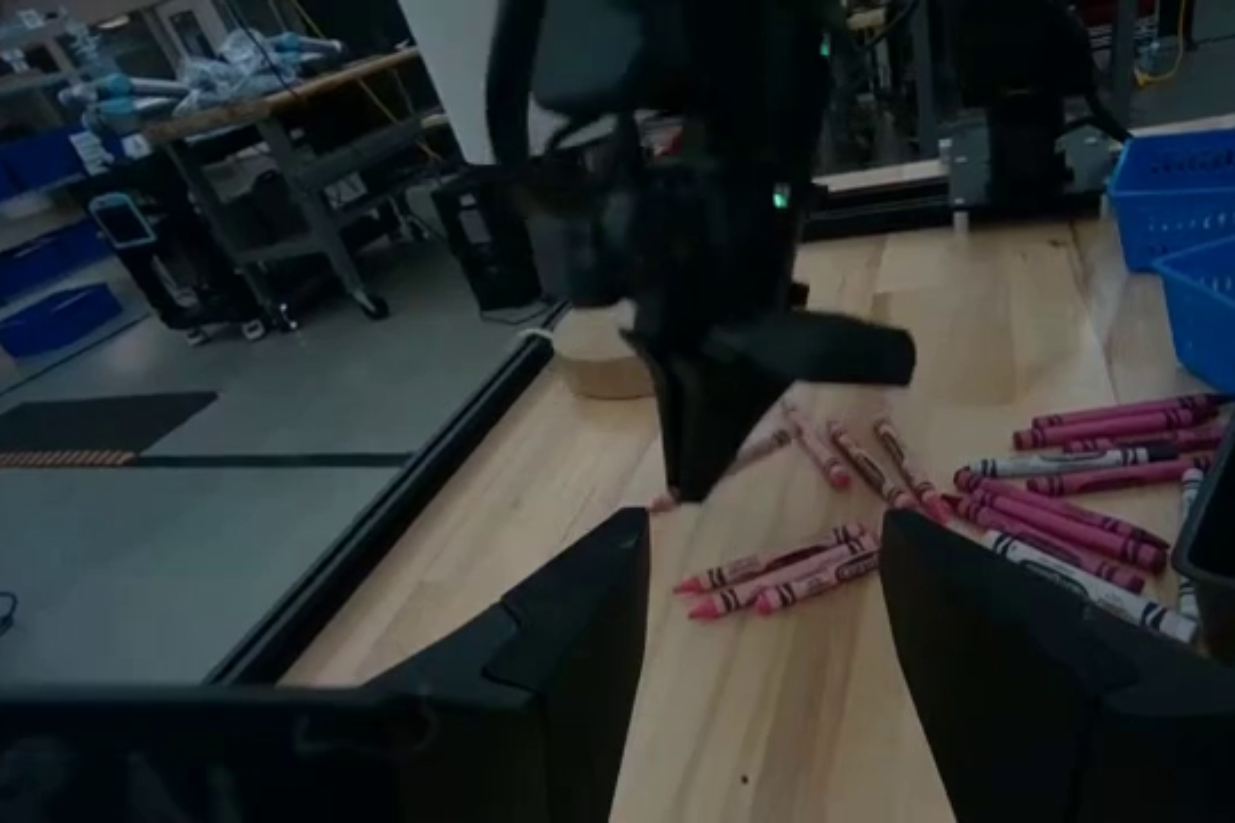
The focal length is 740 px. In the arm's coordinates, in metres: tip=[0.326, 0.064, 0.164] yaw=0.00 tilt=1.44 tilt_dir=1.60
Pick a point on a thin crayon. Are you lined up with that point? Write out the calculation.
Thin crayon: pixel (1160, 472)
Where the gripper would land, going straight down: below the image
Error right in the image ≈ 0.161 m
Error up in the image ≈ 0.187 m
Image right, in the arm's axes = (cos(yaw), sin(yaw)) = (cos(0.00), sin(0.00)) = (1.000, 0.000)
Image up, in the arm's axes = (-sin(yaw), cos(yaw)) = (0.000, 1.000)
Move = error right × image right + error up × image up = 0.161 × (1.000, 0.000) + 0.187 × (0.000, 1.000) = (0.161, 0.187) m
New position = tip + move = (0.326, 0.064) + (0.161, 0.187) = (0.487, 0.251) m
Distance to move = √(0.161² + 0.187²) = 0.247 m
Lined up (within 0.02 m)? 0.247 ≥ 0.02, so no
